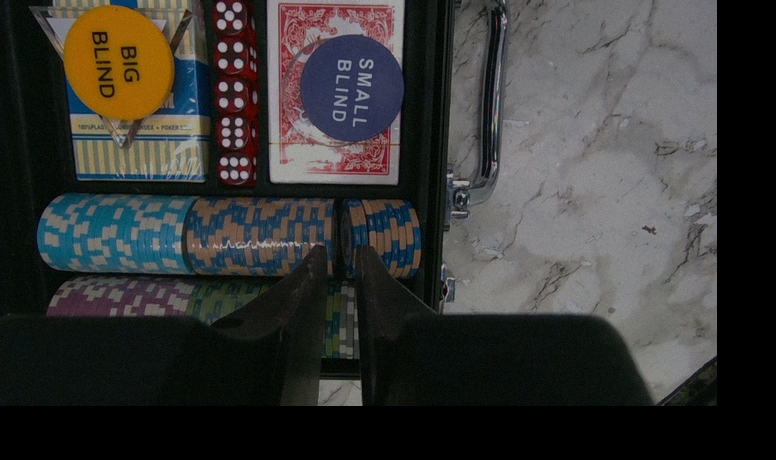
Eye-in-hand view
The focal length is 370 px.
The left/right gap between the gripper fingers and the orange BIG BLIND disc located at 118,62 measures 10 centimetres left.
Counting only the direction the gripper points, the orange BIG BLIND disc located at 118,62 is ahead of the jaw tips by 7 centimetres.
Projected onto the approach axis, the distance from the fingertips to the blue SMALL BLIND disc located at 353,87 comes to 7 centimetres.
